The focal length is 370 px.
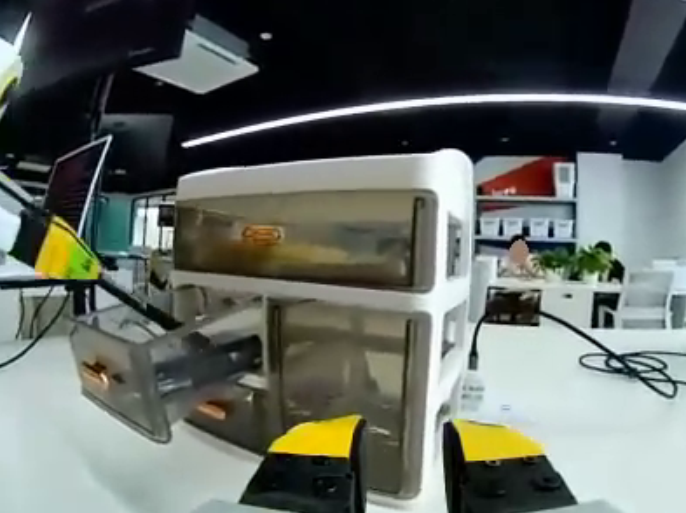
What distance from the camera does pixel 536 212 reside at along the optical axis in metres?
4.583

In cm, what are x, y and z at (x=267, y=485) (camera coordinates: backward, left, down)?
(-6.4, 1.7, 4.6)

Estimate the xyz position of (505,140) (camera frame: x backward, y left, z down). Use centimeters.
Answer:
(-472.8, -227.3, -169.2)

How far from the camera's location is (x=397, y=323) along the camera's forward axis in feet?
0.680

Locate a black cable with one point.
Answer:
(643, 360)

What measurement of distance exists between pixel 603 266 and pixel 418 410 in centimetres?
326.9

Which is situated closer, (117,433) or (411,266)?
(411,266)

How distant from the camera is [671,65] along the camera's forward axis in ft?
6.476

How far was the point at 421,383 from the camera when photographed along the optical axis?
20.1cm

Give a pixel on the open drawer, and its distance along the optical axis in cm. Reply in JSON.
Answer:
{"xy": [161, 365], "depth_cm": 17.4}

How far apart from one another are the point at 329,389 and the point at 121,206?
2.003 metres

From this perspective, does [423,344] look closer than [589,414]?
Yes

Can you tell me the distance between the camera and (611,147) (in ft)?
13.259

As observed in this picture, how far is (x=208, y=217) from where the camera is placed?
0.911 feet

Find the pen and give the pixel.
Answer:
(140, 306)

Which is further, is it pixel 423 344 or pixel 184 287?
pixel 184 287

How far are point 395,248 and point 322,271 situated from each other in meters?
0.049

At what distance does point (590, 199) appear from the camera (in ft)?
13.703

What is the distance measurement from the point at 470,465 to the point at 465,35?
11.212 feet

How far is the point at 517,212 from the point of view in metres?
4.712
